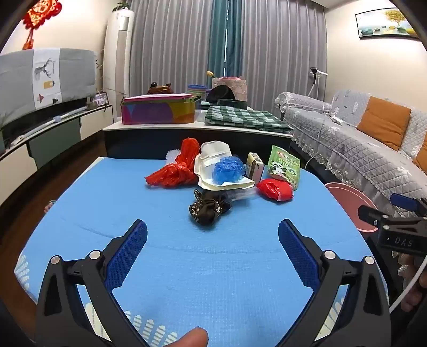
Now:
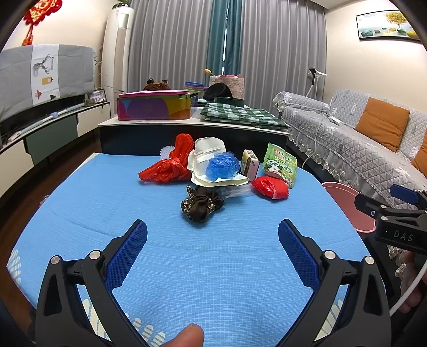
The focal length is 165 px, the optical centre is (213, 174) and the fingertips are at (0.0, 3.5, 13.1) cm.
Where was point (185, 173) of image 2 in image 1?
[192, 177]
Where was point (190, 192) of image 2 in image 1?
[197, 196]
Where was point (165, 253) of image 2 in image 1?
[175, 256]
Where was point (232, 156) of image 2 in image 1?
[238, 160]
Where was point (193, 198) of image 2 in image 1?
[201, 202]
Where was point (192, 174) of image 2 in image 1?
[199, 178]
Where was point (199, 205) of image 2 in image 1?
[208, 208]
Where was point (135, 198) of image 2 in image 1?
[142, 202]
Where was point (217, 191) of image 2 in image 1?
[224, 195]
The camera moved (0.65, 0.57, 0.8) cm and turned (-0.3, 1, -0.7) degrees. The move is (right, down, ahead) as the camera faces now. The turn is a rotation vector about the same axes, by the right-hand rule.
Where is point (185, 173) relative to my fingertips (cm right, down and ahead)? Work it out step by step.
In image 1: (192, 177)
Lens distortion: small
Corrected for the turn = (192, 177) rotated by (0.3, -1, 0.7) degrees = (189, 176)
Shift in x = 189 - 185 = 4 px, too small to triangulate
Estimated depth ≈ 34.6 cm
Right of the camera = (x - centre x) * depth / focal length = (185 - 213) * 34.6 / 165 = -5.9 cm
Down from the camera = (y - centre y) * depth / focal length = (173 - 174) * 34.6 / 165 = -0.2 cm
Offset = (right, down, depth) - fingertips = (-5.9, -0.2, 34.6) - (0.0, 3.5, 13.1) = (-5.9, -3.7, 21.5) cm
Between the fingers? no
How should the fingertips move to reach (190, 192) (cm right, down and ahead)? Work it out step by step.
In image 1: (197, 196)
Lens distortion: small
Corrected for the turn = (197, 196) rotated by (0.3, -1, 0.7) degrees = (194, 195)
Shift in x = 194 - 190 = 4 px, too small to triangulate
Estimated depth ≈ 29.6 cm
Right of the camera ≈ -4.3 cm
Down from the camera ≈ 3.3 cm
Offset = (right, down, depth) - fingertips = (-4.3, 3.3, 29.6) - (0.0, 3.5, 13.1) = (-4.3, -0.2, 16.5) cm
Between the fingers? no
